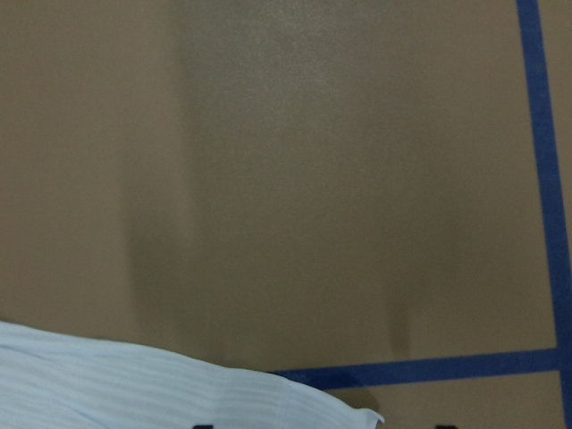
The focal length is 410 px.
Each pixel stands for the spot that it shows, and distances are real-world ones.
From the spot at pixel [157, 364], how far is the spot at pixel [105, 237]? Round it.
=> 6 centimeters.
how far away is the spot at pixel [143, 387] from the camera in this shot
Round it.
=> 19 centimeters.
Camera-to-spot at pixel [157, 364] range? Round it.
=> 19 centimeters.
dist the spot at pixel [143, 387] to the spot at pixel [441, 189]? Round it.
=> 16 centimeters.
